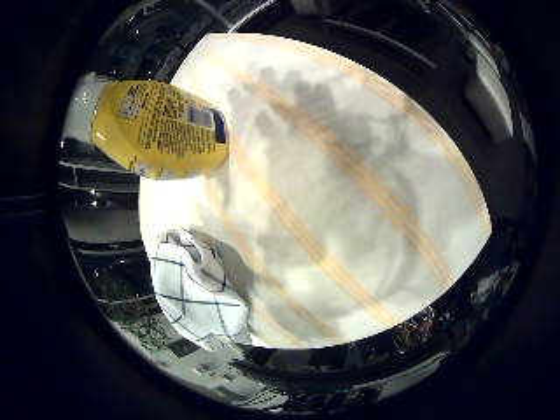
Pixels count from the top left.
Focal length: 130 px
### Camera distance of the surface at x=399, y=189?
77 mm

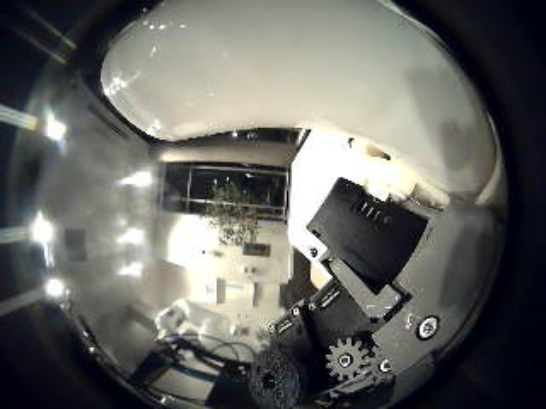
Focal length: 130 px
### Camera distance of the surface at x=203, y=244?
3180 mm

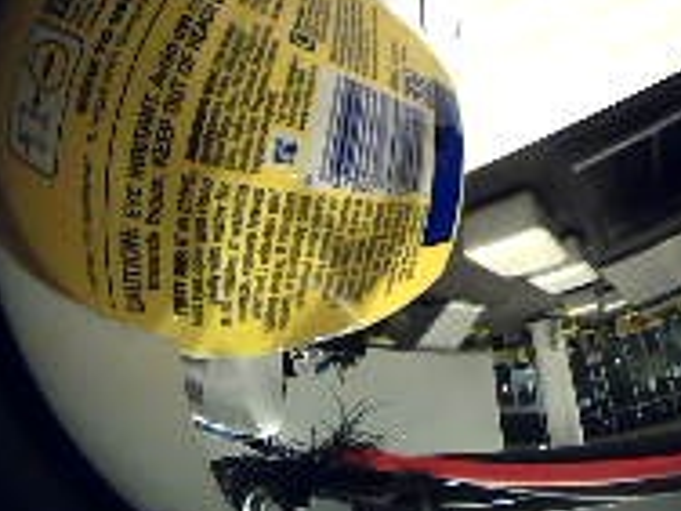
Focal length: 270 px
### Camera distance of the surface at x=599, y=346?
3705 mm

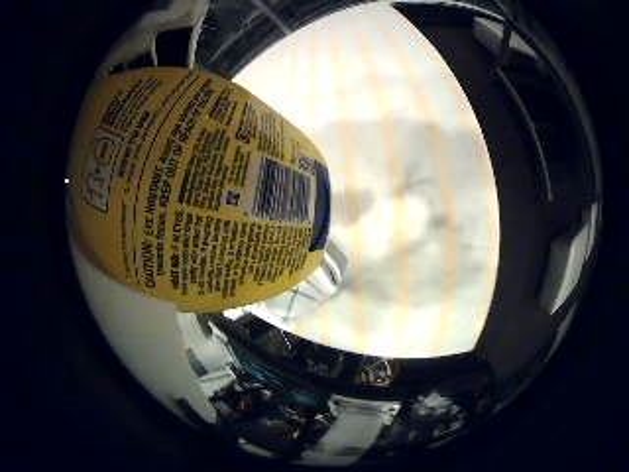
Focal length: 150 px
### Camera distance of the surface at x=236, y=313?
304 mm

